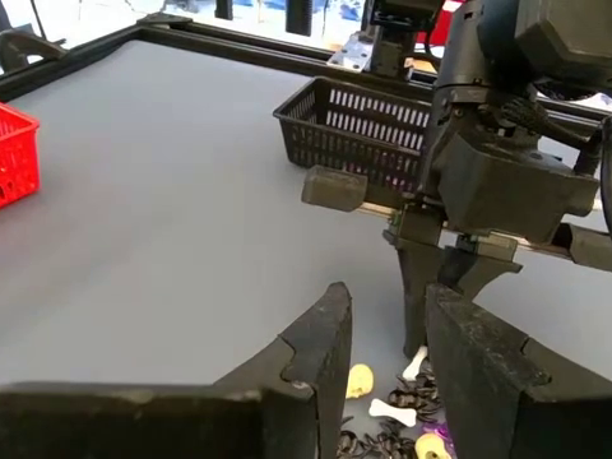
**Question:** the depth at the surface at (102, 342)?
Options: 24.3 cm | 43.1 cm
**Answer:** 24.3 cm

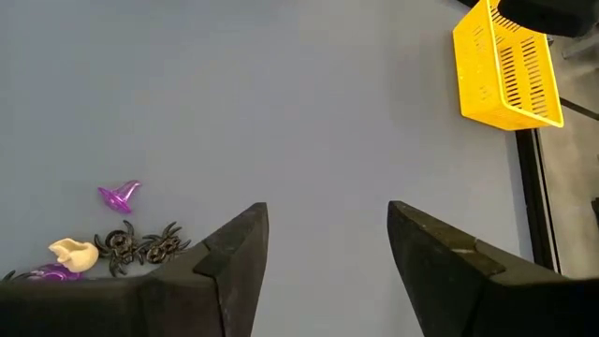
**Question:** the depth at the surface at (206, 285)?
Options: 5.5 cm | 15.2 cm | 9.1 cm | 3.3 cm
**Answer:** 5.5 cm

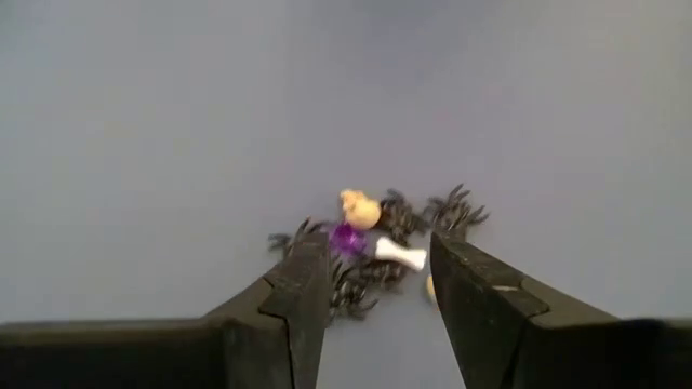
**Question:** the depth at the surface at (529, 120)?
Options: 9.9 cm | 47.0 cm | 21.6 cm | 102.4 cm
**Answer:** 21.6 cm

